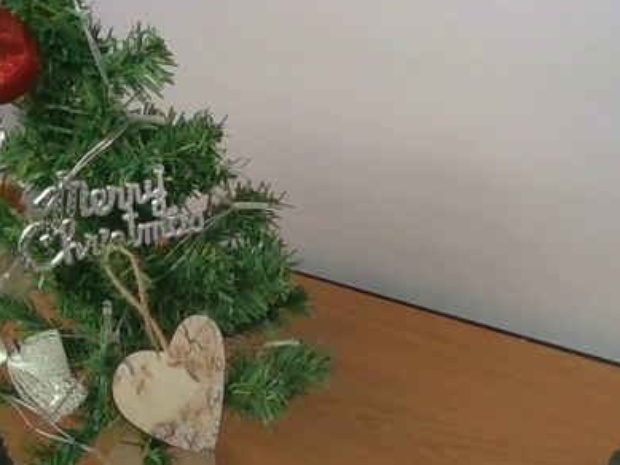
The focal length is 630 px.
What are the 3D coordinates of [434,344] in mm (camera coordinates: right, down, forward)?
(142, 129, 714)

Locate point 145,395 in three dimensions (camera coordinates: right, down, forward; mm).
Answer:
(-87, 86, 328)

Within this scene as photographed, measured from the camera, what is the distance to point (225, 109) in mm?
811

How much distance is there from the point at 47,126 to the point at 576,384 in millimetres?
570

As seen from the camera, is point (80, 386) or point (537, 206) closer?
point (80, 386)

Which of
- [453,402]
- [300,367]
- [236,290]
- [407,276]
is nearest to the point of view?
[236,290]

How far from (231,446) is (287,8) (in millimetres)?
473

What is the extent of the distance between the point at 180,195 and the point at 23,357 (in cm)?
17.0

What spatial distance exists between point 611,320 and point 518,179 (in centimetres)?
19.3

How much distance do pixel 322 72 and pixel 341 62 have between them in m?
0.03

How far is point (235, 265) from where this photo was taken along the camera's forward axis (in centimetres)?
38.1

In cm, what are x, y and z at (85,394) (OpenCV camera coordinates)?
(-15.2, 10.9, 41.8)

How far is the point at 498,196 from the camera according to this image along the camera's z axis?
0.69m

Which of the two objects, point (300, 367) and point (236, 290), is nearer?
point (236, 290)

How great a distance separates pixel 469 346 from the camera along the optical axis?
0.71 m

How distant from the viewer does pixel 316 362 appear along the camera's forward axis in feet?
1.43

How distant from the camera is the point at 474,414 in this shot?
2.041ft

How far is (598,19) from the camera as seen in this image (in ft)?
1.84

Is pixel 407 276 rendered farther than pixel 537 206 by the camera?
Yes

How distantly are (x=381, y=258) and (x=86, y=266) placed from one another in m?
0.49

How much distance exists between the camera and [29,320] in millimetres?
434

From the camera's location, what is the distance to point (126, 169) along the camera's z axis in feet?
1.11

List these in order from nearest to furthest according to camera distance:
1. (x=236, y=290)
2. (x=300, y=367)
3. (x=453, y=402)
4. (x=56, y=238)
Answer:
(x=56, y=238) < (x=236, y=290) < (x=300, y=367) < (x=453, y=402)
